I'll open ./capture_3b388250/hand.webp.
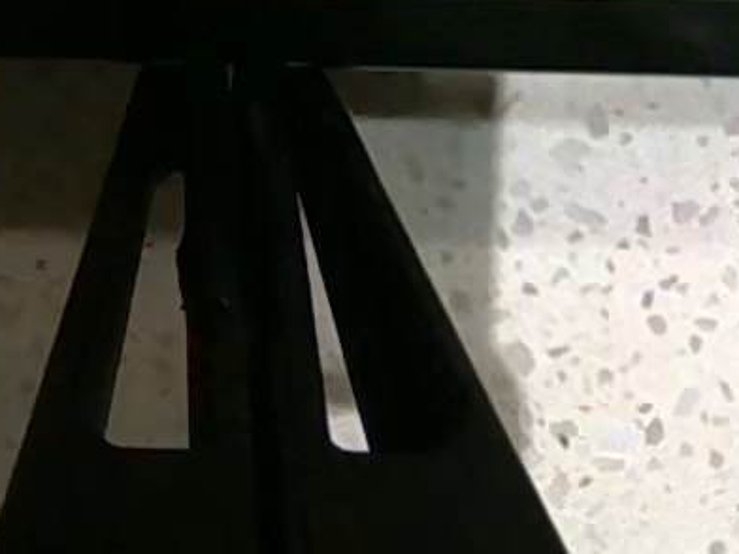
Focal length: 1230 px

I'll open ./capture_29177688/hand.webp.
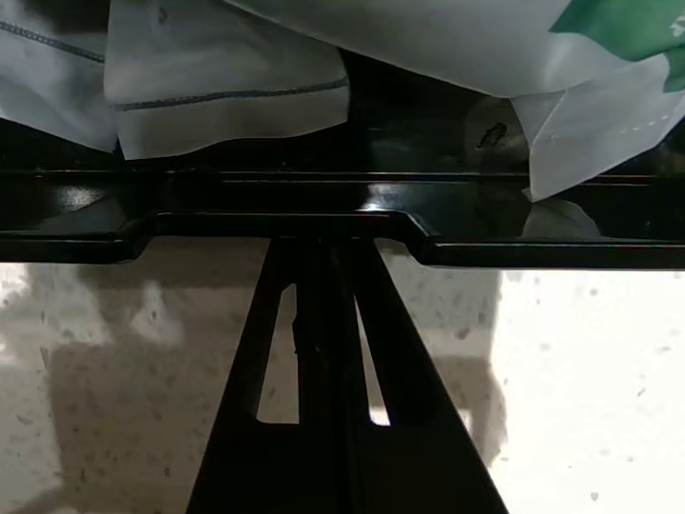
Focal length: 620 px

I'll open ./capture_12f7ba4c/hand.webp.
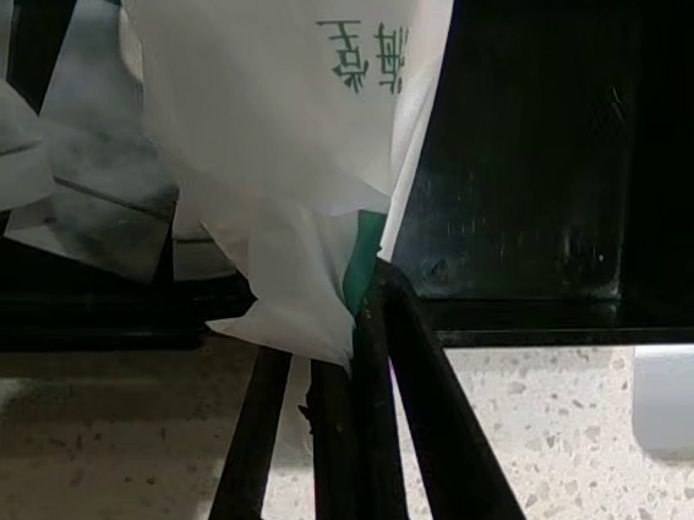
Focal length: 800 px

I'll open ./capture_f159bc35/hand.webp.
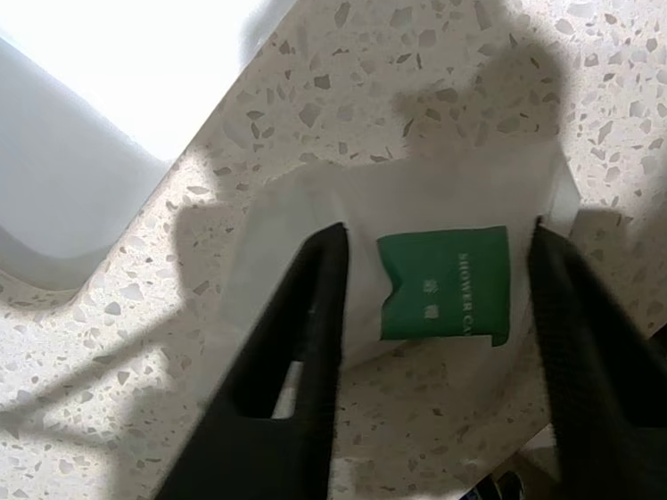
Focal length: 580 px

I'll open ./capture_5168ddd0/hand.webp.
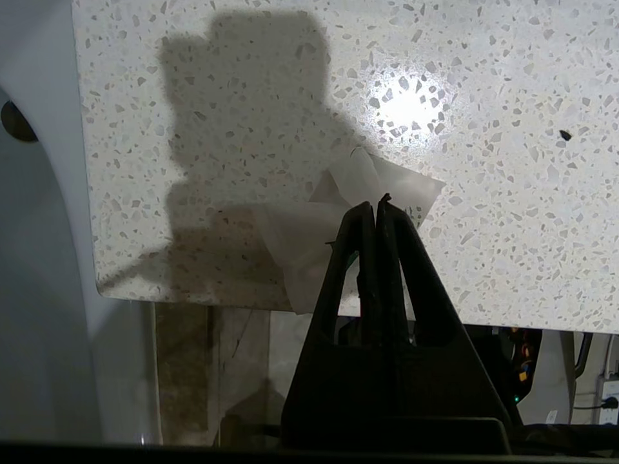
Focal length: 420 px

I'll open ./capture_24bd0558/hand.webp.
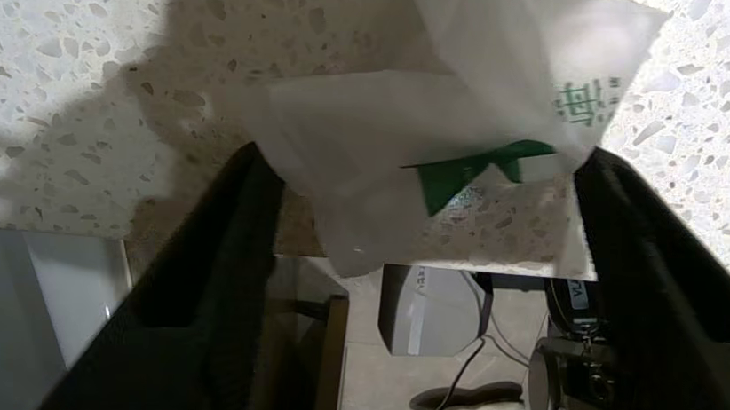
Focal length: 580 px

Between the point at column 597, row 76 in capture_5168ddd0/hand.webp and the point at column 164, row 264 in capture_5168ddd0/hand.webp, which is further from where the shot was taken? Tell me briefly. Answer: That would be the point at column 164, row 264 in capture_5168ddd0/hand.webp.
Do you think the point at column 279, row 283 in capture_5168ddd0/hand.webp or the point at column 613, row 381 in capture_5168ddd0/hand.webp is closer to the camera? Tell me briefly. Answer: The point at column 279, row 283 in capture_5168ddd0/hand.webp is nearer the lens.
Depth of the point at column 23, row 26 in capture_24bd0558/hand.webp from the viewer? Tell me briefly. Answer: The depth is 129 mm.
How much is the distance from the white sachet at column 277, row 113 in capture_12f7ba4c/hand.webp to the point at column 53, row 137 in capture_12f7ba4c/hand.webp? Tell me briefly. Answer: Roughly 114 mm in a straight line.
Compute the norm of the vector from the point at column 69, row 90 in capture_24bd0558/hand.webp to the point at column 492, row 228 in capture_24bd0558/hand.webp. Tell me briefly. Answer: That's roughly 110 mm.
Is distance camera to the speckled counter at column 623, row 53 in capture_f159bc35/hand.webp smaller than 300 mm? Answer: Yes
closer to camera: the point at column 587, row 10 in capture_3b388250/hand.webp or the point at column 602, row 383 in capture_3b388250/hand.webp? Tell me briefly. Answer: The closer one is the point at column 587, row 10 in capture_3b388250/hand.webp.
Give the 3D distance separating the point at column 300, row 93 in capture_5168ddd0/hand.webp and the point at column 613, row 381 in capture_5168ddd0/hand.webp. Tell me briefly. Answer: Close to 1530 mm.
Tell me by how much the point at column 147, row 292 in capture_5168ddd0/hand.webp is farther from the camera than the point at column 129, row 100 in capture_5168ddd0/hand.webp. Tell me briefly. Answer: by 30 mm
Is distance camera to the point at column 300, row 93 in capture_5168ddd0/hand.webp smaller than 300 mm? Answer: Yes
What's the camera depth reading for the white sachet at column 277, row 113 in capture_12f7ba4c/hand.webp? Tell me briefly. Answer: It's about 102 mm away.
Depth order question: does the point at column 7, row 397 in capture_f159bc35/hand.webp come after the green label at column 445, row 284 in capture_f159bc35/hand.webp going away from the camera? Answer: Yes
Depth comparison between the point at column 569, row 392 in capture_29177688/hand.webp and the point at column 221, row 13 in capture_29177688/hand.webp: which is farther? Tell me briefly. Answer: the point at column 569, row 392 in capture_29177688/hand.webp
